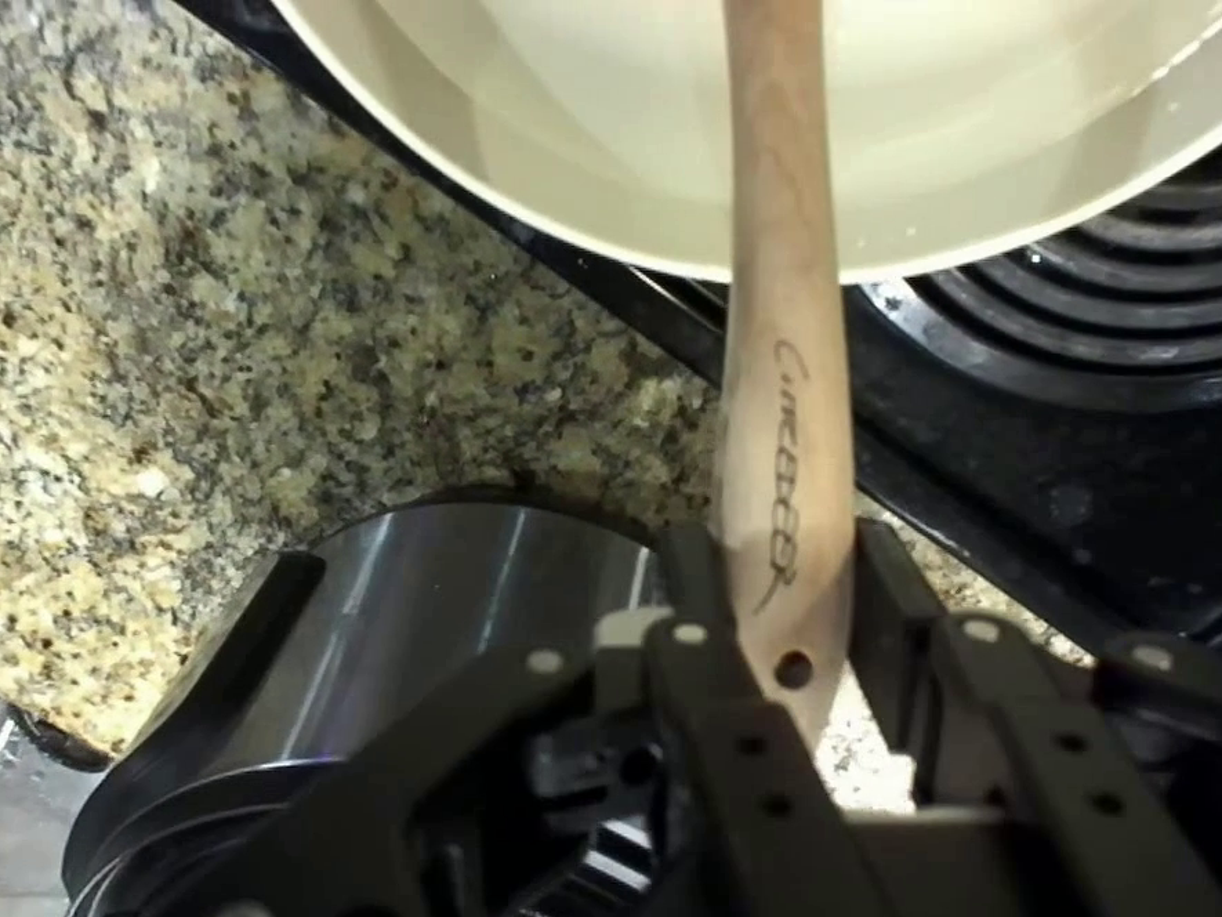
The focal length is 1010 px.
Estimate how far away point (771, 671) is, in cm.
15.8
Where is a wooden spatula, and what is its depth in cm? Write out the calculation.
Location: (789, 399)
Edge pixels: (724, 376), (849, 376)
Apparent size = 849 - 724 = 125 px
True size ≈ 2.0 cm
Depth = focal length × true size / apparent size = 1010 × 2.0 / 125 = 16.2 cm
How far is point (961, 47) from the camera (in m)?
0.263
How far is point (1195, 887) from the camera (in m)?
0.076
